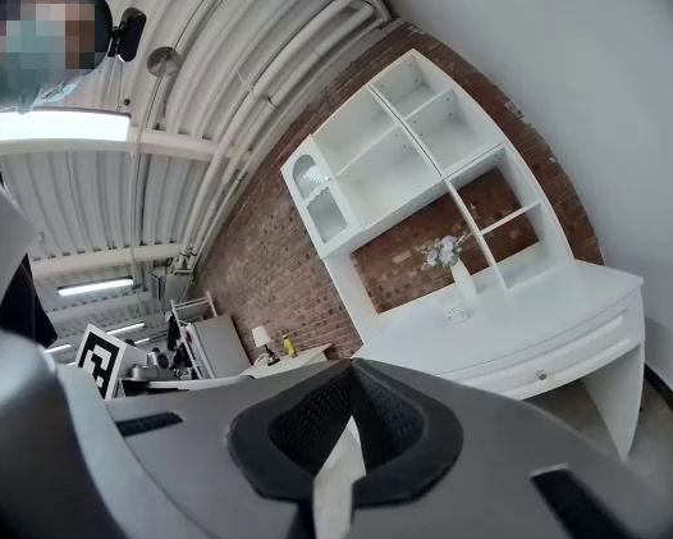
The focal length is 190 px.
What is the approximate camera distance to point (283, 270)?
5.783 ft

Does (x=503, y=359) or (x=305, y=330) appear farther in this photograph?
(x=305, y=330)

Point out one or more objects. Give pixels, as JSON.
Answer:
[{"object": "small clear box", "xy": [456, 314]}]

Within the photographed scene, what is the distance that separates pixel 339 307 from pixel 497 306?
1.061m

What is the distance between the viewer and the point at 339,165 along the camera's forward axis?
103.3 centimetres

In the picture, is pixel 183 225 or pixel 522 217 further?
pixel 183 225

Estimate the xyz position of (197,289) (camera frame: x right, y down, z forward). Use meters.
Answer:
(-2.795, 0.416, 3.487)

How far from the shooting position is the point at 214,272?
2780 mm

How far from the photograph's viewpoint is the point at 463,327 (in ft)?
1.831

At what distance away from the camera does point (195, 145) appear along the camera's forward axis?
1.378 m

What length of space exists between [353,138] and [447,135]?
0.561 m

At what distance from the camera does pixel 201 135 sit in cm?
144.5

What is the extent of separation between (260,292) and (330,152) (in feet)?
5.214

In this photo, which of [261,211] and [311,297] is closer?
[311,297]

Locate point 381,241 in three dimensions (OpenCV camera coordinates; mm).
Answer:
(280, -175, 1165)

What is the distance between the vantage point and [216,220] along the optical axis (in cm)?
217.9

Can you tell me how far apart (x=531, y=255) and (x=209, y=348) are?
3112 millimetres

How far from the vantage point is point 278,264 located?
1788 mm
